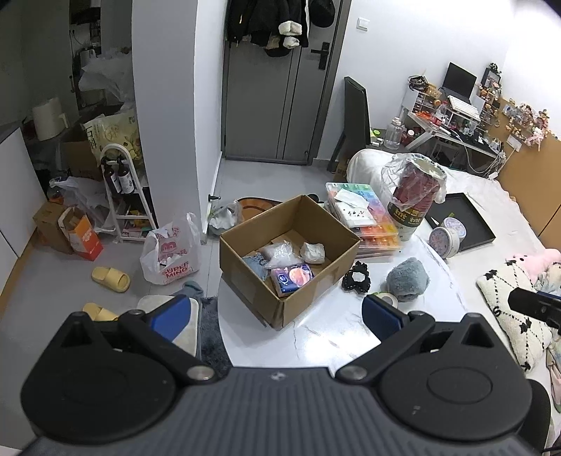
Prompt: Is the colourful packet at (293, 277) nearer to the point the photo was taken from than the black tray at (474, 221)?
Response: yes

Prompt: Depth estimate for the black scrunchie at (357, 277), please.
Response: 19.4 in

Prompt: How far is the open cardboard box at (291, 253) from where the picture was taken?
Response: 18.9 in

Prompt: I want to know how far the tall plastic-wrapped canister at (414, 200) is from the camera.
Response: 19.8 in

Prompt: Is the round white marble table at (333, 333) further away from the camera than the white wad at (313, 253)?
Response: no

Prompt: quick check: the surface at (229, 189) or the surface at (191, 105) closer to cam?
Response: the surface at (191, 105)

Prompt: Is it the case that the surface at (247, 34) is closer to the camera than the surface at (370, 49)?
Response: yes

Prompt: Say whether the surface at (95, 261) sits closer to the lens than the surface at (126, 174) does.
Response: no

